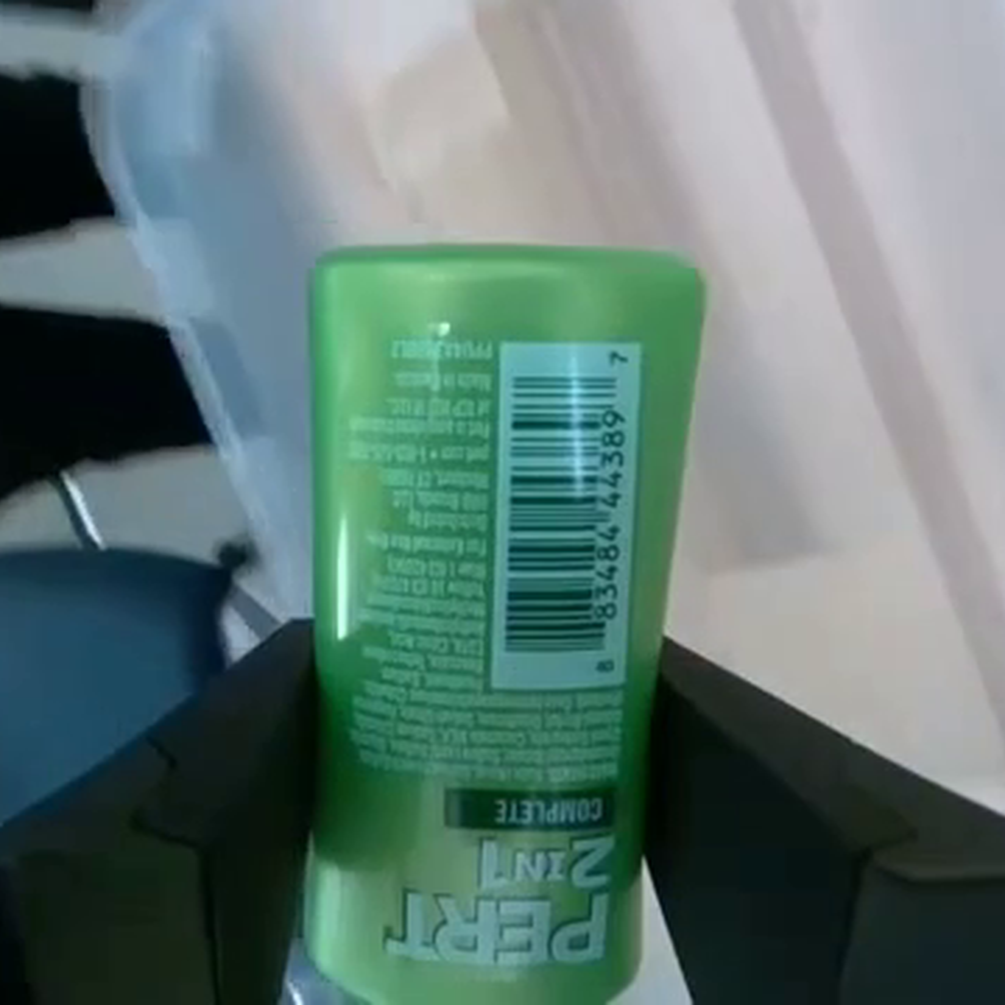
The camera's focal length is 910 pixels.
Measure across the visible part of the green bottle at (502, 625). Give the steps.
Real span ≈ 3.3 cm
Edge pixels: (316, 624), (662, 627)
Apparent span = √((662 − 316)² + (627 − 624)²) = 346 px
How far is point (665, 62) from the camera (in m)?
0.160
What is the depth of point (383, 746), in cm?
8.6
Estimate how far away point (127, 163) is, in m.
0.149
